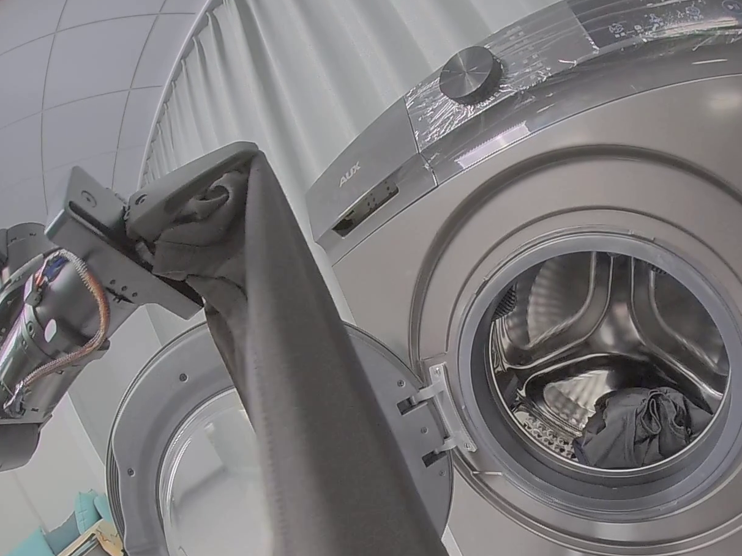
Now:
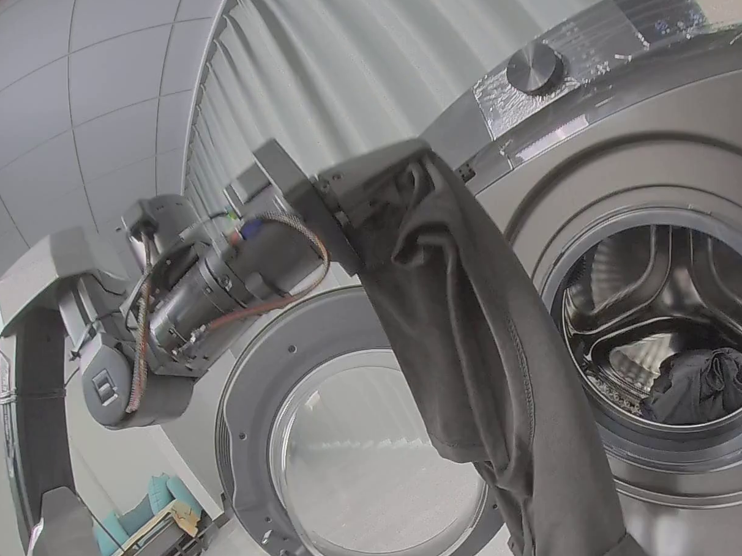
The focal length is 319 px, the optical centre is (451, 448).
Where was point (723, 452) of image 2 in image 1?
[661, 500]
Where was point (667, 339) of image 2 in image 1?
[603, 375]
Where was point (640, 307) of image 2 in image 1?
[576, 342]
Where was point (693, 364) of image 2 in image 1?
[628, 404]
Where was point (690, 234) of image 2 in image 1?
[632, 263]
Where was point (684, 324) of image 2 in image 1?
[621, 361]
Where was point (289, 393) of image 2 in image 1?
[179, 427]
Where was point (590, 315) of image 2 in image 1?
[525, 349]
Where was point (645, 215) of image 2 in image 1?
[581, 240]
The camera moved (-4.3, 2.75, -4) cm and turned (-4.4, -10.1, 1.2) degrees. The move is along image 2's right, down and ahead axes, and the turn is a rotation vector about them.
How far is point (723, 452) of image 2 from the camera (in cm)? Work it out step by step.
Same point in image 1: (661, 500)
Lens distortion: too large to triangulate
Depth by eye ≈ 32.6 cm
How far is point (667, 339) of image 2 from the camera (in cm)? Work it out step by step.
Same point in image 1: (603, 375)
Lens distortion: too large to triangulate
Depth by eye ≈ 54.0 cm
